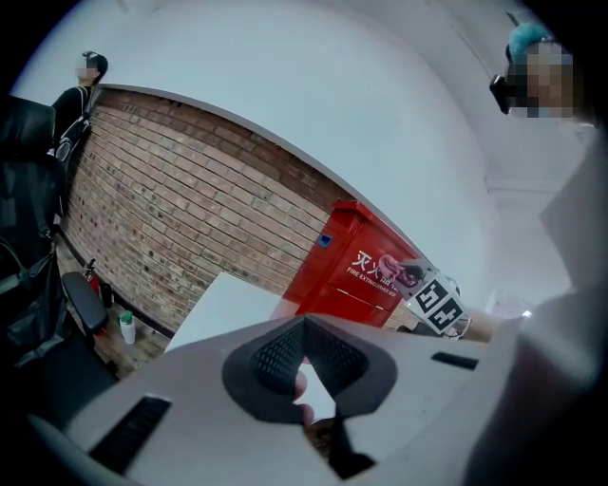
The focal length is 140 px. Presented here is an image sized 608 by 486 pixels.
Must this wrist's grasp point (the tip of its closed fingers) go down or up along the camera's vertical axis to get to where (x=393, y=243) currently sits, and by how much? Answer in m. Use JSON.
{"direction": "up", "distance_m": 0.055}

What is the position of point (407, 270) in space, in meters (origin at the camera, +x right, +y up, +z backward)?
(0.256, -0.065, -0.307)

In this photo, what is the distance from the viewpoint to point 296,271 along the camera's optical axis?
796 millimetres

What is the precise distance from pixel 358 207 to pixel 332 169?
1.137 feet

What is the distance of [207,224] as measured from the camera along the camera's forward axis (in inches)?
25.37

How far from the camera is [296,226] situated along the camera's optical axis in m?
0.739

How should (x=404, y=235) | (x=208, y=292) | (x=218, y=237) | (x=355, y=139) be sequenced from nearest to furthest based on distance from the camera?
1. (x=208, y=292)
2. (x=355, y=139)
3. (x=218, y=237)
4. (x=404, y=235)

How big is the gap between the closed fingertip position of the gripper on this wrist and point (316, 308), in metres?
0.289

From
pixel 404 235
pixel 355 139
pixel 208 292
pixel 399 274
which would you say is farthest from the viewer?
pixel 404 235

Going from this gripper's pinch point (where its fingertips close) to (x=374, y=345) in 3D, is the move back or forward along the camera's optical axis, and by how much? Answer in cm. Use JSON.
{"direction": "back", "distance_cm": 5.2}

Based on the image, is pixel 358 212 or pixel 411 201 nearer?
pixel 358 212

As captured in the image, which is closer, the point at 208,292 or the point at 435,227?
the point at 208,292

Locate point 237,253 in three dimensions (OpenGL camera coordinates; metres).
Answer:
(-0.338, -0.052, -0.708)

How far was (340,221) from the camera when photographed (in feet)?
1.326

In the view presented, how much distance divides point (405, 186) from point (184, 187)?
1.172 metres

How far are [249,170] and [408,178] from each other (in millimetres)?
856

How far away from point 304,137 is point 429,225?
93.8 centimetres

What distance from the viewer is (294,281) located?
0.508m

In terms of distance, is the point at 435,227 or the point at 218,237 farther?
the point at 435,227

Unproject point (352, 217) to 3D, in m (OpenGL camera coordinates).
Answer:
(0.125, 0.066, -0.346)

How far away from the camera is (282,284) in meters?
0.794

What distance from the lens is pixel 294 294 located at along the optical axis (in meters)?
0.441

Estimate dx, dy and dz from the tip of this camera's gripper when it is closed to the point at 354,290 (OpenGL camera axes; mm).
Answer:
(137, -79, -270)

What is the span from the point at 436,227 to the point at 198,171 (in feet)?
4.924

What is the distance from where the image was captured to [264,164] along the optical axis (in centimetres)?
64.0

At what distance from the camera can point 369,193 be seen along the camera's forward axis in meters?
0.635

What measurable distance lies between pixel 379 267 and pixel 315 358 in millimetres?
341
